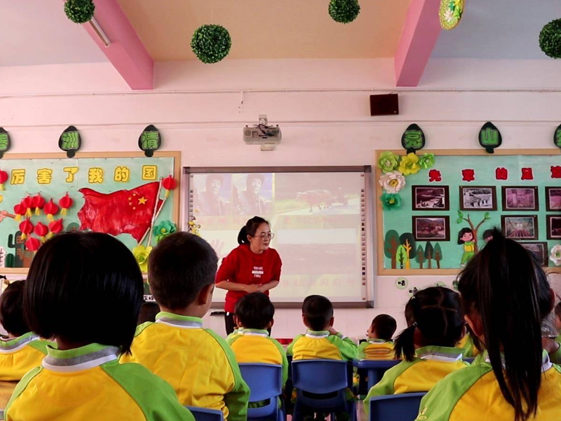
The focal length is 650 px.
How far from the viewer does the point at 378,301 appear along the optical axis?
6185 mm

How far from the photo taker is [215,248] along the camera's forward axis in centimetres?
633

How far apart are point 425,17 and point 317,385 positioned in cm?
325

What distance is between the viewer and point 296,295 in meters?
6.20

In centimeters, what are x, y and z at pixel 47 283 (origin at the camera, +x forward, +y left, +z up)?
(108, 39, -12)

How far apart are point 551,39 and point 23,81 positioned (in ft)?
16.9

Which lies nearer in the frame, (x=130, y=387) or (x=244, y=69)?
(x=130, y=387)

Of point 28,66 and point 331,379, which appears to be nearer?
point 331,379

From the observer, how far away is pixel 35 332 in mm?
1119

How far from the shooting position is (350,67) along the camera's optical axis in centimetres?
656

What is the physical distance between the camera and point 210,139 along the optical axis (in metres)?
6.46

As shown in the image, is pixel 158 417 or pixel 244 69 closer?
pixel 158 417

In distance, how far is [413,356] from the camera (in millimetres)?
1948

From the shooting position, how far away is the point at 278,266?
4.45 metres

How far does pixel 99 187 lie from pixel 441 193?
3.39m

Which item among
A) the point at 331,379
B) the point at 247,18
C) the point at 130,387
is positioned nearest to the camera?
the point at 130,387

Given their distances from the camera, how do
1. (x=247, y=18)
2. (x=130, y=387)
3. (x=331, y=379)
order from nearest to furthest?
(x=130, y=387) → (x=331, y=379) → (x=247, y=18)

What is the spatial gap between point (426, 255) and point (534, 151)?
152 cm

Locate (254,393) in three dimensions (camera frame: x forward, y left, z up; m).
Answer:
(2.50, 0.10, -0.71)

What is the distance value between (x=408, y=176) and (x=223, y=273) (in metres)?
2.71

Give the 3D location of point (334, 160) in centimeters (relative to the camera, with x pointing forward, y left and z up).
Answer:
(640, -53, 50)

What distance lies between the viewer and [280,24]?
586 centimetres

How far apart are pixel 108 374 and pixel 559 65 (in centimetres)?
662
